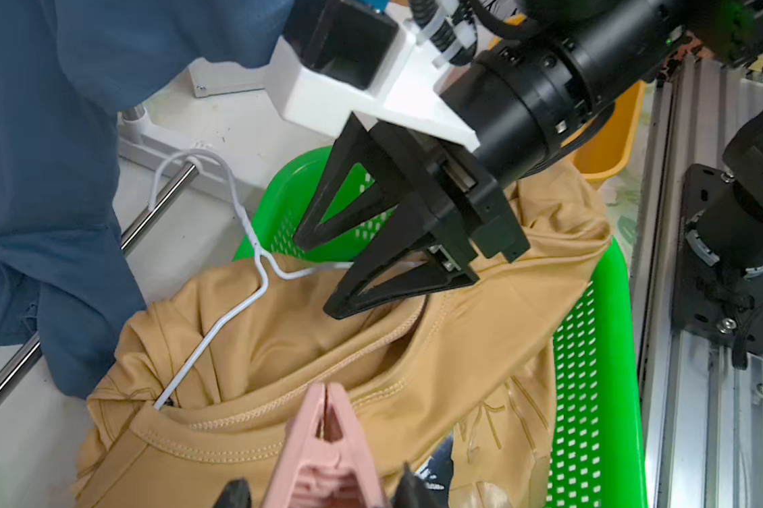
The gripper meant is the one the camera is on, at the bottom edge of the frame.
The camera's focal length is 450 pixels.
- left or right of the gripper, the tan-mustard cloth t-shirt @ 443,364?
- right
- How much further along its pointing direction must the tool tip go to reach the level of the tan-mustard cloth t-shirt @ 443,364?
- 0.152 metres
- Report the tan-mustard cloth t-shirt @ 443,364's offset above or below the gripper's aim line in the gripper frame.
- down by 0.094 metres
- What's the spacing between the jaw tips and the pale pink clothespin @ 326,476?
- 0.011 metres
